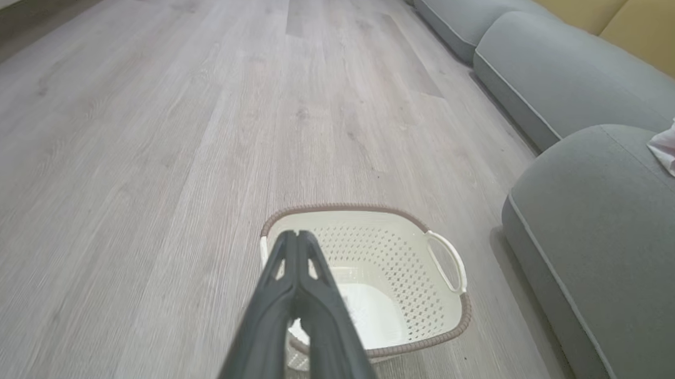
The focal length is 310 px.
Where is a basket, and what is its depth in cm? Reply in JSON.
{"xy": [409, 308], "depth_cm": 55.9}
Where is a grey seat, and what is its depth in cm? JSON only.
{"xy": [459, 10], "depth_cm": 184.7}
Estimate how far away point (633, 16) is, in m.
1.43
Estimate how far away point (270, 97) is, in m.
1.04
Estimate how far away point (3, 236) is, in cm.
52.5
